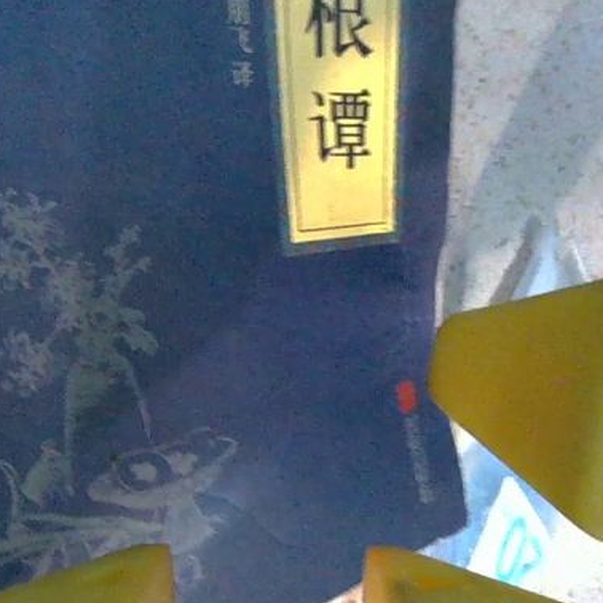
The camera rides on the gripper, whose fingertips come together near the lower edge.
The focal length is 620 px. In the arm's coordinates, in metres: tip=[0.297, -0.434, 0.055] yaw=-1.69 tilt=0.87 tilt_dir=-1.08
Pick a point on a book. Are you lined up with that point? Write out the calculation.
Book: at (117, 209)
Where the gripper would land, going straight down: (150, 531)
Offset right in the picture ≈ -0.007 m
Offset up in the picture ≈ 0.059 m
Picture right, in the arm's axes = (cos(yaw), sin(yaw)) = (cos(-1.69), sin(-1.69)) = (-0.119, -0.993)
Picture up, in the arm's axes = (-sin(yaw), cos(yaw)) = (0.993, -0.119)
Move = offset right × picture right + offset up × picture up = -0.007 × (-0.119, -0.993) + 0.059 × (0.993, -0.119) = (0.059, 0.000) m
New position = tip + move = (0.297, -0.434) + (0.059, 0.000) = (0.356, -0.434) m
Distance to move = √(0.059² + 0.000²) = 0.059 m
Lined up (within 0.02 m)? 0.059 ≥ 0.02, so no
